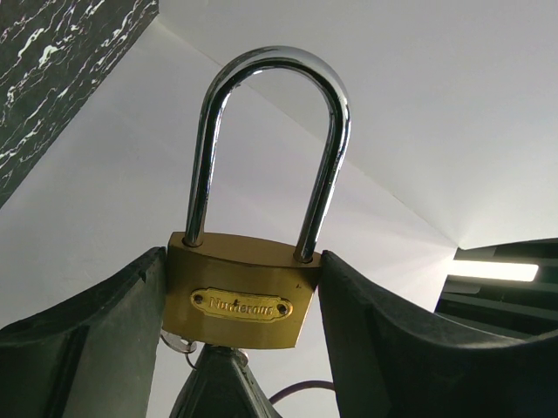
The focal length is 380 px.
Operator: Reading the image line by line, starting at the top like a page of text, which of the brass padlock or the steel shackle comes later?
Robot: the brass padlock
Operator: If your eyes travel down the frame, which of the steel shackle or the brass padlock is the final one they meet?
Robot: the brass padlock
